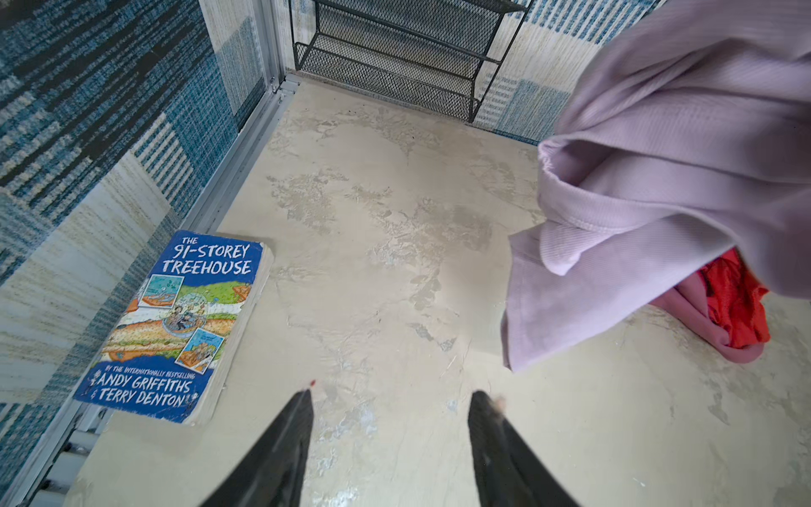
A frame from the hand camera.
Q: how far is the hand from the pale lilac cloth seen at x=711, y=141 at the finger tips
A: Approximately 211 mm.
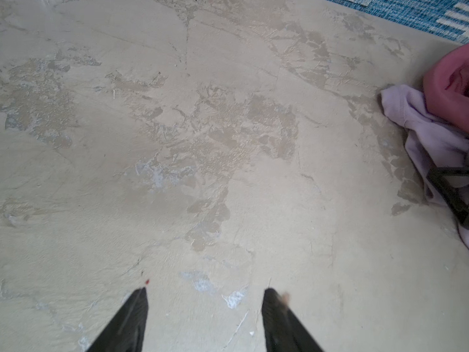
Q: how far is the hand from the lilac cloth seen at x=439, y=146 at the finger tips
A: Approximately 419 mm.
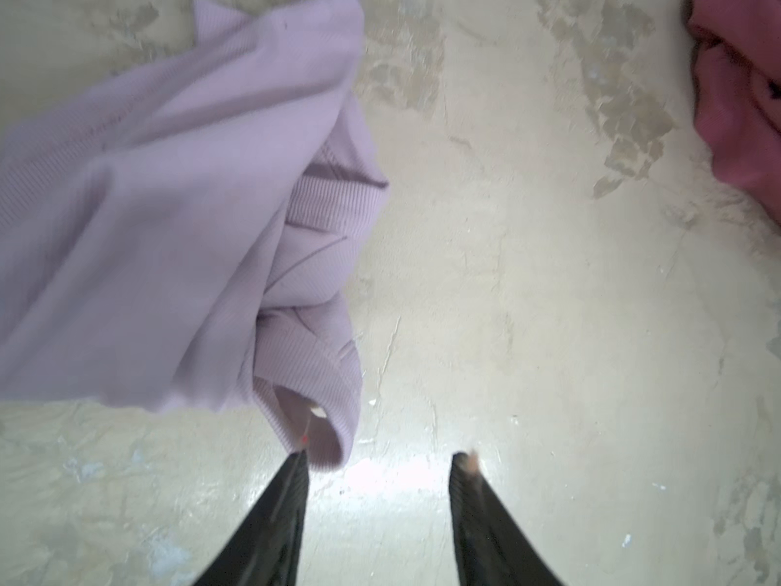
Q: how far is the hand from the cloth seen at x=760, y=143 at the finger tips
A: Approximately 404 mm.
